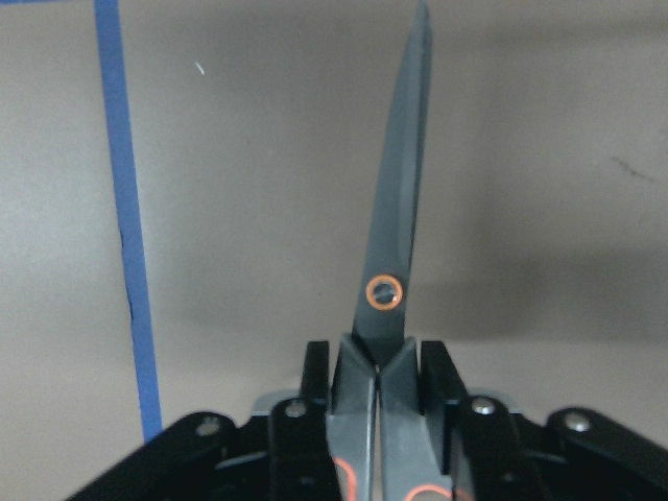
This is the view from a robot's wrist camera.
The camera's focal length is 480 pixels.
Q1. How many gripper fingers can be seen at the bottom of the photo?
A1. Two fingers

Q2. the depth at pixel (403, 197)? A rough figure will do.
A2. approx. 6in

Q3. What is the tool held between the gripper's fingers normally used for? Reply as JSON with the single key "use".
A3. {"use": "cutting things such as paper, fabric or string"}

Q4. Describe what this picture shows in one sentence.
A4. A black gripper holds a closed pair of scissors with grey handles and an orange-ringed pivot over a plain beige-grey surface marked with blue tape.

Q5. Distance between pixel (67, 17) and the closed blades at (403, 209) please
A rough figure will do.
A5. approx. 6in

